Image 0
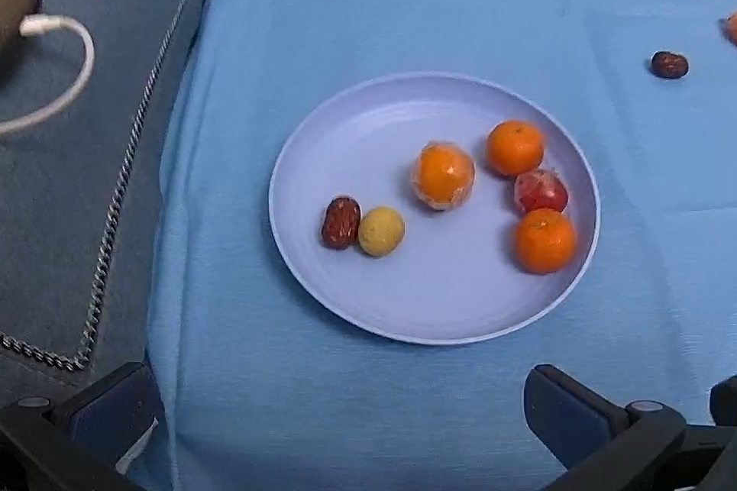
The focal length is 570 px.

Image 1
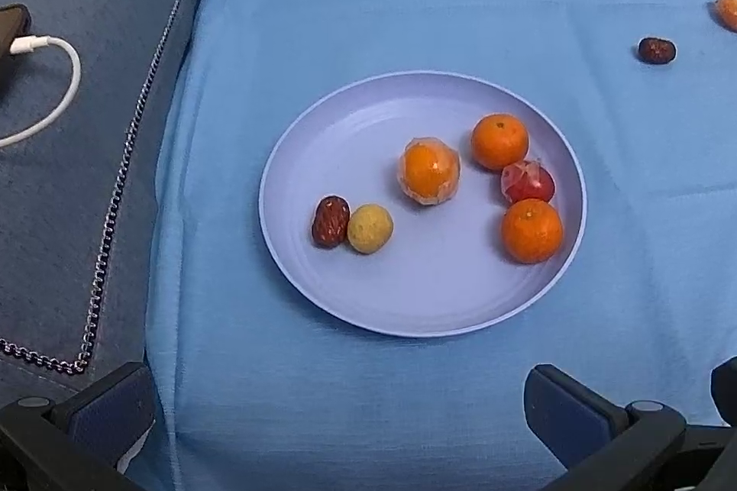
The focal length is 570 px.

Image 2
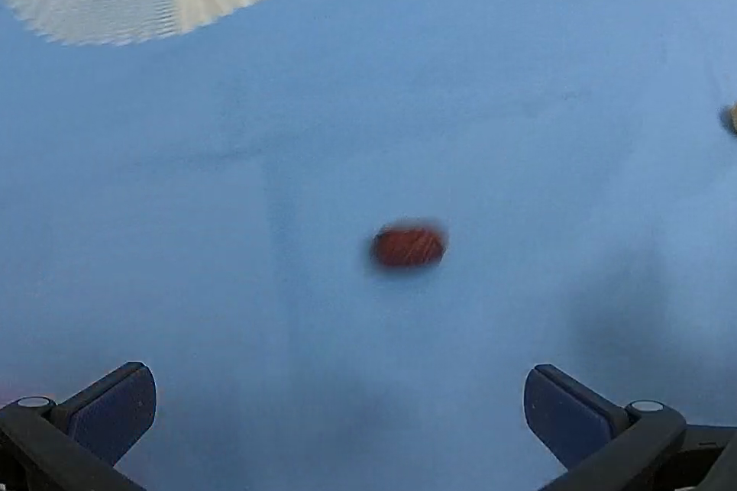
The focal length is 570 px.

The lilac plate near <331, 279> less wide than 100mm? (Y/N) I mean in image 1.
N

